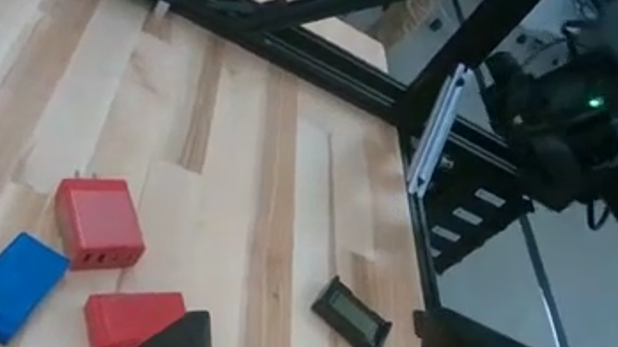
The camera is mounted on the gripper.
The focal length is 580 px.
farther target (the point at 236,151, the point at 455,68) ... point at 455,68
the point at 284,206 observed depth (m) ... 0.510
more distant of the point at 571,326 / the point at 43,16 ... point at 571,326
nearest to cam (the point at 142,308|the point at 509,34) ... point at 142,308
